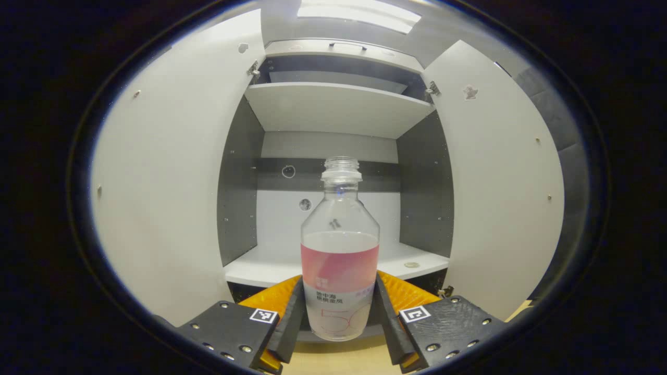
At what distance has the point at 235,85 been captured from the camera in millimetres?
238

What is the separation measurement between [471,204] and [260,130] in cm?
62.5

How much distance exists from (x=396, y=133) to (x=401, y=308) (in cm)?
60.7

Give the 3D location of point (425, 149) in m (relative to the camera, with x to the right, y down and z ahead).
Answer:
(0.272, -0.138, 0.429)

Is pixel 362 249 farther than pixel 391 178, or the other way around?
pixel 391 178

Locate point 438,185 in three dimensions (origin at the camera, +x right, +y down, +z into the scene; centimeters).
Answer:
(27.3, -1.3, 37.4)

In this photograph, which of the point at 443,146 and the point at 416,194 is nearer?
the point at 443,146

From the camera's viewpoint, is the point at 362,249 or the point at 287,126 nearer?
the point at 362,249

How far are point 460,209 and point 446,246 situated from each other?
111 mm

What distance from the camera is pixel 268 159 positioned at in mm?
511

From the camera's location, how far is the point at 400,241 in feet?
1.770

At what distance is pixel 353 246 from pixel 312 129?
52.6 centimetres

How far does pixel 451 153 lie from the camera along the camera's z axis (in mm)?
320

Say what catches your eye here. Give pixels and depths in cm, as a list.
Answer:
- small round disc [411,264]: 32.5 cm

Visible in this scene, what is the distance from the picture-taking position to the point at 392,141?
0.599 metres

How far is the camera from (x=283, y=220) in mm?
495

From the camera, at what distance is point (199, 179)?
0.195 metres

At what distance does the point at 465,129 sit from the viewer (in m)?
0.260
